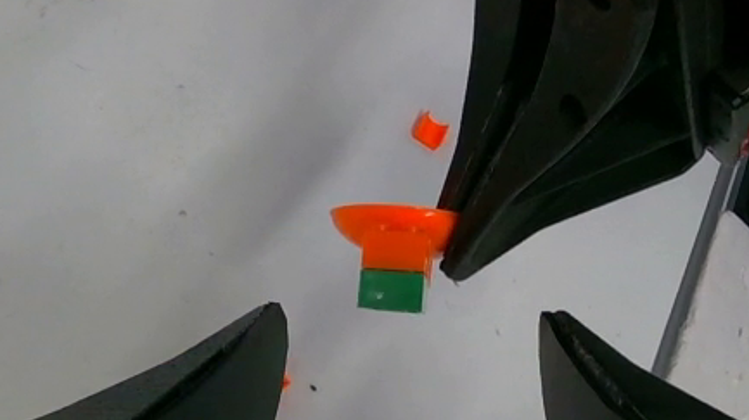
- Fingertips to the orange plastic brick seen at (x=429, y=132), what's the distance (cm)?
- Looks like 25.6 centimeters.
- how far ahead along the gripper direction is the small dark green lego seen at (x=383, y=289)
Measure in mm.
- Something like 14 millimeters.
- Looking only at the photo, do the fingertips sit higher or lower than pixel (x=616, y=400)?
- In the photo, the fingertips appear higher than pixel (x=616, y=400).
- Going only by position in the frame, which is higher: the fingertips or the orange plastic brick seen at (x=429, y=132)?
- The orange plastic brick seen at (x=429, y=132) is higher in the frame.
